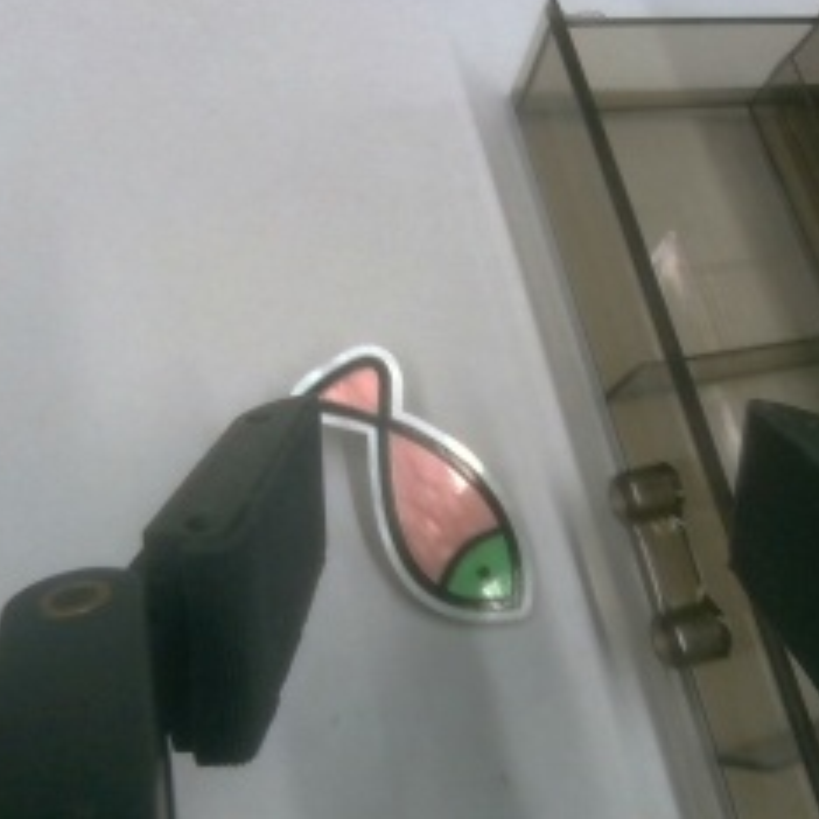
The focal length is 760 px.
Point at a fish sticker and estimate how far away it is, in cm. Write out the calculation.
Position in the image: (442, 523)
Endpoints: (346, 356), (496, 621)
Apparent span = sqrt((496 - 346)**2 + (621 - 356)**2) = 305 px
True span ~ 5.7 cm
Distance from the camera = focal length * true span / apparent span = 760 * 5.7 / 305 = 14.2 cm
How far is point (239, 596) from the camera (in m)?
0.065
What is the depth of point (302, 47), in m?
0.173
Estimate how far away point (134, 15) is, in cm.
16.4
